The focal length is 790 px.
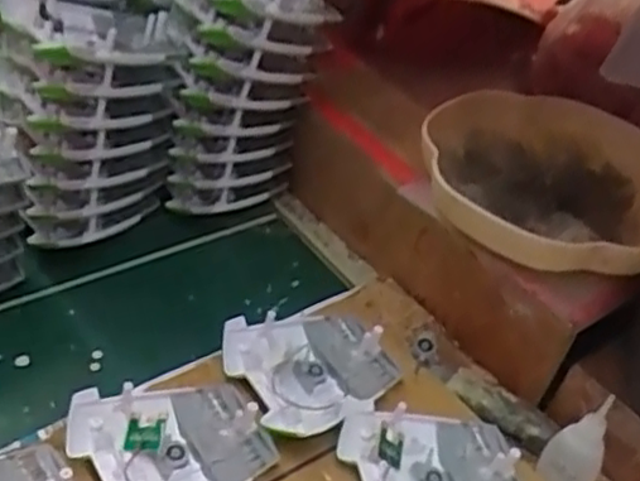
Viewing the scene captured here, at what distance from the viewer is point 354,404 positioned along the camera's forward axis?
499 mm

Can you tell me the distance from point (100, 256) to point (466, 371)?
28.5cm

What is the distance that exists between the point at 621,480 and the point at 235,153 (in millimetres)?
371

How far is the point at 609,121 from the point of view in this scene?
634mm

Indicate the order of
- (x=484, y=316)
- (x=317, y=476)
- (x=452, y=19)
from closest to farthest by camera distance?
(x=317, y=476)
(x=484, y=316)
(x=452, y=19)

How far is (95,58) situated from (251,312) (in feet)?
0.671

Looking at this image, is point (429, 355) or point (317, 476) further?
point (429, 355)

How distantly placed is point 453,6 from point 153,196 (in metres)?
0.312

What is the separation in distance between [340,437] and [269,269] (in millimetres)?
180

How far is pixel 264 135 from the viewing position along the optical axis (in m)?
0.637

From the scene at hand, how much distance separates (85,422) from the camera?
0.458m

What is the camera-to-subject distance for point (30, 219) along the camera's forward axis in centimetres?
57.1

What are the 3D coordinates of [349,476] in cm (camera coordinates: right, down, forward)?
(1.8, 14.8, 48.6)

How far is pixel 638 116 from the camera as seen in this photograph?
608 mm

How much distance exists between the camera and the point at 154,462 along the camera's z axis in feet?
1.488

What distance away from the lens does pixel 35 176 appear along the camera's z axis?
1.825 feet

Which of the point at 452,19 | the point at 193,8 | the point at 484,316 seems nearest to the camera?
the point at 484,316

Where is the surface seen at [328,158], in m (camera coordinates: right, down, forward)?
(0.007, -0.065, 0.633)

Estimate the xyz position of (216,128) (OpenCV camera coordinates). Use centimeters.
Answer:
(-7.9, -8.5, 60.9)

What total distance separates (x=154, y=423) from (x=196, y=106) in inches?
9.90

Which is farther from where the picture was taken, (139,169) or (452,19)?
(452,19)

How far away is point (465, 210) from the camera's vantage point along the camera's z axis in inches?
20.72

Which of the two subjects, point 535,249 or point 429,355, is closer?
point 535,249
